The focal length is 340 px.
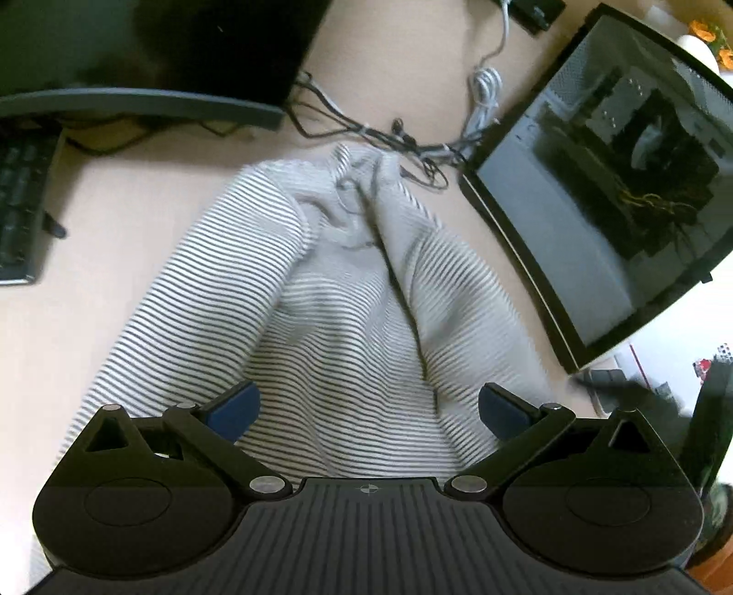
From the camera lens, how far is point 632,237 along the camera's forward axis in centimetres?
31.0

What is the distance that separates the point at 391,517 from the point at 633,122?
481mm

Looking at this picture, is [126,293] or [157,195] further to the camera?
[157,195]

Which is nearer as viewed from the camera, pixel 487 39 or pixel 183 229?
pixel 183 229

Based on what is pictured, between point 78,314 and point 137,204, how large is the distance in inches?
4.43

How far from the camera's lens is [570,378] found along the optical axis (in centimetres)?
38.3

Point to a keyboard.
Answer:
[21,206]

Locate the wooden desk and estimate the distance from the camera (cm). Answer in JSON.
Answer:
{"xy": [83, 293], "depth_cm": 17.6}

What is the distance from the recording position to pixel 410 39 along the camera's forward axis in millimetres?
364

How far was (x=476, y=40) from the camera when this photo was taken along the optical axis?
1.235ft

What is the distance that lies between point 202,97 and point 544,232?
422mm

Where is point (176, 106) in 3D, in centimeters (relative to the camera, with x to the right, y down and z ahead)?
(-13.0, -13.5, 18.0)

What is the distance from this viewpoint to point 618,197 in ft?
1.073

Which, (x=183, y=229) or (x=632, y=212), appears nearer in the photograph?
(x=183, y=229)

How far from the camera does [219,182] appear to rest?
294 mm

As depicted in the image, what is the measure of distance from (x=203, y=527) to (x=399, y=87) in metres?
0.532

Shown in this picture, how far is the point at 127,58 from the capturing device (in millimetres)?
137

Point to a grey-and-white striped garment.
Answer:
(348, 311)

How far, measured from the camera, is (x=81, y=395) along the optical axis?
0.476 ft

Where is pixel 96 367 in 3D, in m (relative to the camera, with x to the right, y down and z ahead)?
(-0.164, 0.039, 0.159)

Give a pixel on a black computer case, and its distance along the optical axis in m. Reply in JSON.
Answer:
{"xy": [609, 192], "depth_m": 0.337}
